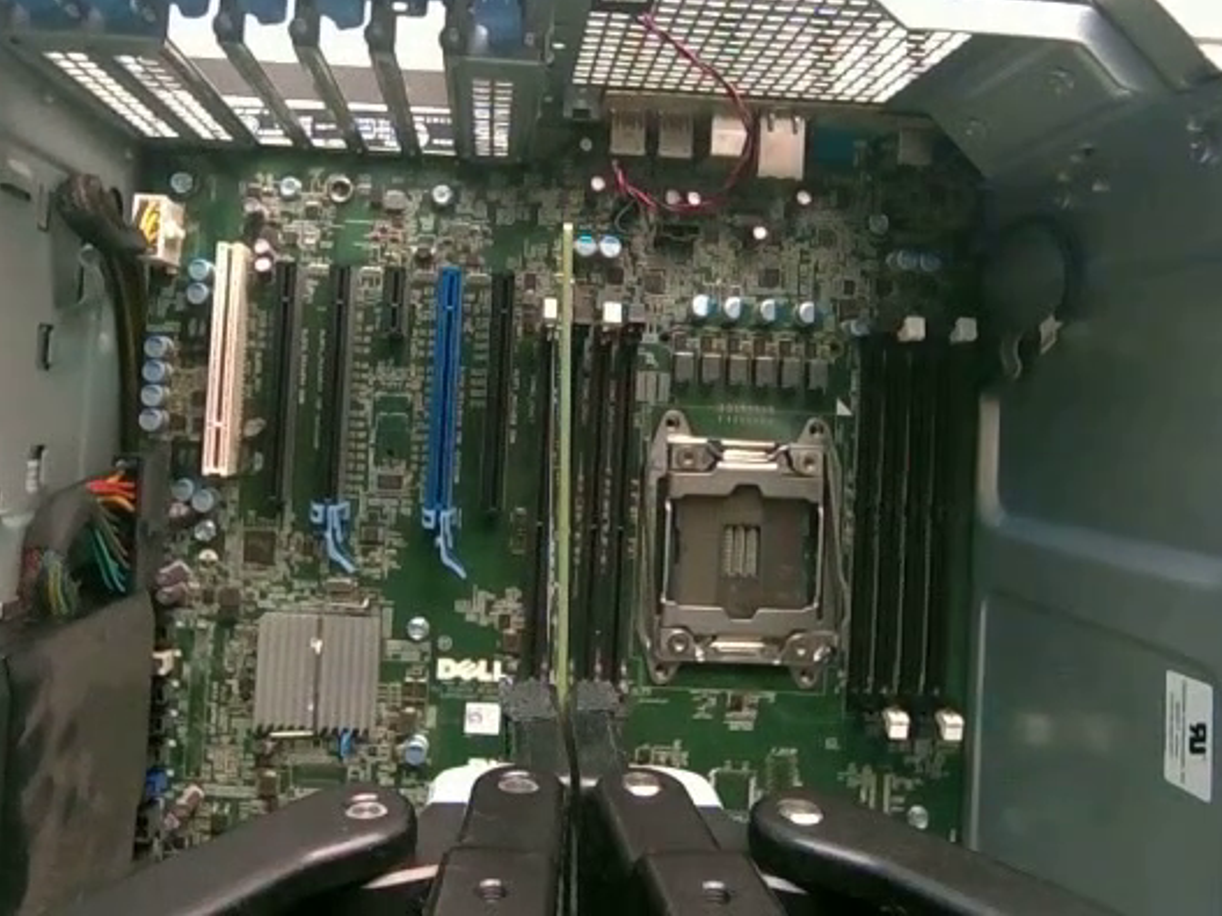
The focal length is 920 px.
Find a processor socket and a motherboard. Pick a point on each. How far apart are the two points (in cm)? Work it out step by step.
Processor socket: at (740, 543), depth ≈ 34.7 cm
Motherboard: at (736, 416), depth ≈ 35.1 cm
Difference across the image ≈ 4.8 cm
Depth difference = 35.1 − 34.7 = 0.4 cm
Total distance = √(difference across the image² + depth difference²) = √(4.8² + 0.4²) = 4.8 cm
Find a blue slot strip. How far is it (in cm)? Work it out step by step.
Pixel: (437, 515)
Opposite edges: (441, 272), (444, 564)
Span in pixels = √((444 − 441)² + (564 − 272)²) = 292 px
Physical span ≈ 10.8 cm
Depth = focal length × physical span ÷ span in pixels = 920 × 10.8 ÷ 292 = 34.0 cm
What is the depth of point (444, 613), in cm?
34.5
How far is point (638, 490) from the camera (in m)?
0.348
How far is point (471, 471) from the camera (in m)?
0.348
